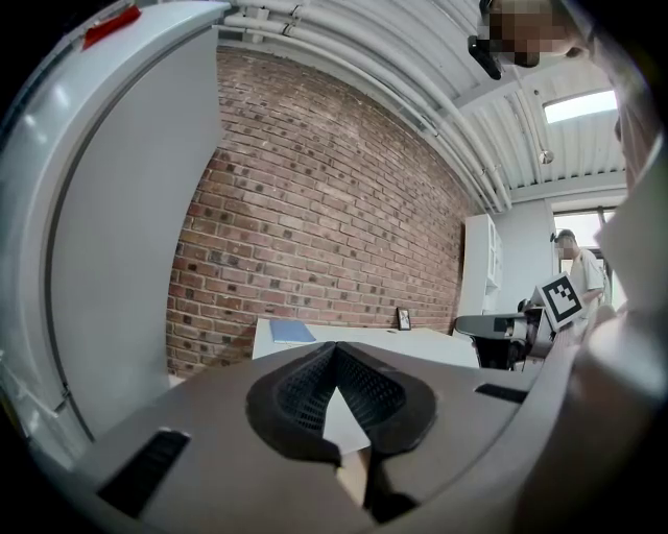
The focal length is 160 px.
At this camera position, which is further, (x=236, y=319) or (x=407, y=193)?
(x=407, y=193)

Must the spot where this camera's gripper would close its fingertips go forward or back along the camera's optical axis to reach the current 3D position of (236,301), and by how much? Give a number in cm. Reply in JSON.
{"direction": "forward", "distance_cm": 50.9}

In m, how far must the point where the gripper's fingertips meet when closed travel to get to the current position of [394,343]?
0.715

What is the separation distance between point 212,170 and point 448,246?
5.965 feet

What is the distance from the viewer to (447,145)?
113.4 cm

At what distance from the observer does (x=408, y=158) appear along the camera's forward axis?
3.500 ft

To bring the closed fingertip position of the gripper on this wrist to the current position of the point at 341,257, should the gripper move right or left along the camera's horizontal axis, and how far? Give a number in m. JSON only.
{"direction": "right", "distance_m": 0.041}

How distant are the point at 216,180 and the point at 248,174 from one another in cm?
15.1

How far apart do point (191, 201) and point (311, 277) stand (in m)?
0.657

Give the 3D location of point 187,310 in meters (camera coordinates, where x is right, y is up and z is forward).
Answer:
(-0.623, -0.180, 0.526)

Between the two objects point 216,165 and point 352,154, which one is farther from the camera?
point 352,154

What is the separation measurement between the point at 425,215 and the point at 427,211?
57mm

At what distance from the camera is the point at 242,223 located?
0.625 meters

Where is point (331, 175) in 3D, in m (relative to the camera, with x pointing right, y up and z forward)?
(-0.006, 0.509, 0.792)

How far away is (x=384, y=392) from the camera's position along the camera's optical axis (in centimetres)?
6.2

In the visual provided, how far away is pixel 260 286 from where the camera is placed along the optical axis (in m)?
0.663

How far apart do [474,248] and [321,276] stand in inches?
61.13

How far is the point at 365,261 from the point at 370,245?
0.317 feet

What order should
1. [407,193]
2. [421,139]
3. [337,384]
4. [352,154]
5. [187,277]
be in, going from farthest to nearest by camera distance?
[421,139], [407,193], [352,154], [187,277], [337,384]

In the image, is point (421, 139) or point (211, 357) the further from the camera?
point (421, 139)

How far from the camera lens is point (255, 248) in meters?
0.651

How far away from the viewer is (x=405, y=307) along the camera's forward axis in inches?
41.16

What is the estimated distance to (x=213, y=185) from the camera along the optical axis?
55.8cm

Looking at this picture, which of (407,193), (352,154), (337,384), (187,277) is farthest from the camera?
(407,193)

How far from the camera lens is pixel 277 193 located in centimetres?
68.1

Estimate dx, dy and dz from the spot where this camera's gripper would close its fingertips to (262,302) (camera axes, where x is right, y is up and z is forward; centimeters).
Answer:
(-32.2, -10.1, 55.7)

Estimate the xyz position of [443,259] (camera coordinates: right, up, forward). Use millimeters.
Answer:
(993, 85, 1253)
